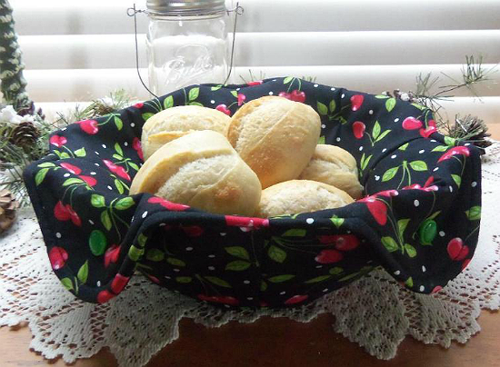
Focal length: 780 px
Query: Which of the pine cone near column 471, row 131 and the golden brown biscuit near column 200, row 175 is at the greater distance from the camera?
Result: the pine cone
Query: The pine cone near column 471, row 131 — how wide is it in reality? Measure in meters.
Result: about 0.030 m
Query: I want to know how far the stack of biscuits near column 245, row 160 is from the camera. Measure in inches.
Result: about 25.7 in
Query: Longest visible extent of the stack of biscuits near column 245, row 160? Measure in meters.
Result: about 0.177 m
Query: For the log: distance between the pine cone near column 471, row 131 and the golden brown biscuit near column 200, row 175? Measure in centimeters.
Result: about 44.2 cm
